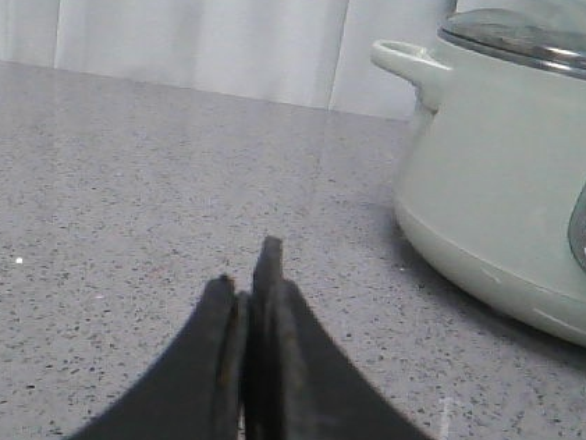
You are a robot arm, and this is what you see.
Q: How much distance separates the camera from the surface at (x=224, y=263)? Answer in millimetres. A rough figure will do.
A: 376
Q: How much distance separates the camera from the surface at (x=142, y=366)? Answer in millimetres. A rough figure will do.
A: 278
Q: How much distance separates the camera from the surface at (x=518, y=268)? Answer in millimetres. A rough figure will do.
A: 329
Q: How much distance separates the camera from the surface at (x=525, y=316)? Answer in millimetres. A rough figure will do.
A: 341
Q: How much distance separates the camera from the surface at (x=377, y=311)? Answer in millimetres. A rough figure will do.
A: 354
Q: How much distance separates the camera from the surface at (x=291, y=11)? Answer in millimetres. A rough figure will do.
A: 740
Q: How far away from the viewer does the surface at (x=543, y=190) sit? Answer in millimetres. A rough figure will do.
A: 315
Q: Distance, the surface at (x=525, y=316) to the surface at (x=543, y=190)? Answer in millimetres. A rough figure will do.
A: 65
